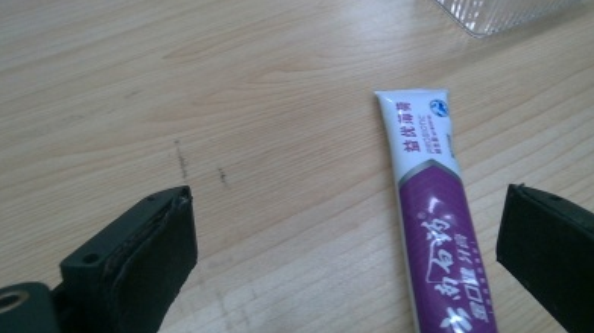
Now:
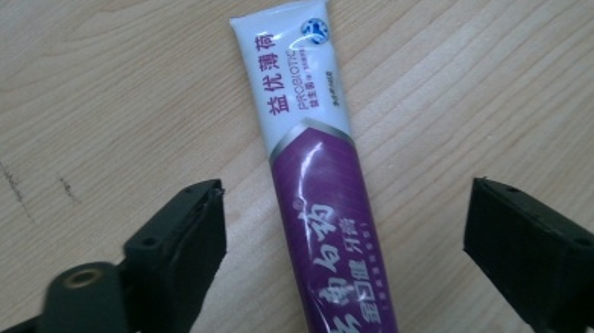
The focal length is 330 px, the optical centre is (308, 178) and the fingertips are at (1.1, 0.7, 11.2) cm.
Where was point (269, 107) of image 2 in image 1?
[404, 146]
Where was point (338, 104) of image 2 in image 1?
[454, 157]
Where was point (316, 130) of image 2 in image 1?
[438, 169]
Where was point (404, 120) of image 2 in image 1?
[500, 184]
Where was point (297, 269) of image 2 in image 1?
[413, 268]
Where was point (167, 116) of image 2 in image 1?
[313, 143]
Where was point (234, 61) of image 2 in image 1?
[371, 118]
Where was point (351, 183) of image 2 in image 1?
[463, 210]
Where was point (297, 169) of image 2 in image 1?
[422, 191]
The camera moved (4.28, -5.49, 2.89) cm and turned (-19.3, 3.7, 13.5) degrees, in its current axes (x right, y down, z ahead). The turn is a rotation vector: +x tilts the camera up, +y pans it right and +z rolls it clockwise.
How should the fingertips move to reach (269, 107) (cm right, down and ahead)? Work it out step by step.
In image 1: (404, 146)
Lens distortion: small
With the camera's turn undone = (404, 146) rotated by (19.3, -3.7, -13.5) degrees = (365, 6)
Disparity in y = 6 - 107 = -101 px
Pixels from centre = 6 - 178 = -172 px
Depth = (focal length × move down - pixels from centre × move ahead) / disparity = (330 × (-5.49) - (-172) × 2.89) / (-101) = (-1811.7 - (-497.08)) / (-101) = -1314.62 / (-101) = 13.0 cm
Right of the camera = (x - centre x) × depth / focal length = (269 - 308) × 13.0 / 330 = -1.5 cm
Down from the camera = (y - centre y) × depth / focal length = (107 - 178) × 13.0 / 330 = -2.8 cm
From the fingertips = (right, down, depth) - fingertips = (-1.5, -2.8, 13.0) - (1.1, 0.7, 11.2) = (-2.6, -3.5, 1.8) cm
Between the fingers? no
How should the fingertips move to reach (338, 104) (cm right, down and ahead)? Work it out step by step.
In image 1: (454, 157)
Lens distortion: small
With the camera's turn undone = (454, 157) rotated by (19.3, -3.7, -13.5) degrees = (419, 6)
Disparity in y = 6 - 104 = -98 px
Pixels from centre = 6 - 178 = -172 px
Depth = (focal length × move down - pixels from centre × move ahead) / disparity = (330 × (-5.49) - (-172) × 2.89) / (-98) = (-1811.7 - (-497.08)) / (-98) = -1314.62 / (-98) = 13.4 cm
Right of the camera = (x - centre x) × depth / focal length = (338 - 308) × 13.4 / 330 = 1.2 cm
Down from the camera = (y - centre y) × depth / focal length = (104 - 178) × 13.4 / 330 = -3.0 cm
From the fingertips = (right, down, depth) - fingertips = (1.2, -3.0, 13.4) - (1.1, 0.7, 11.2) = (0.1, -3.7, 2.2) cm
Between the fingers? no
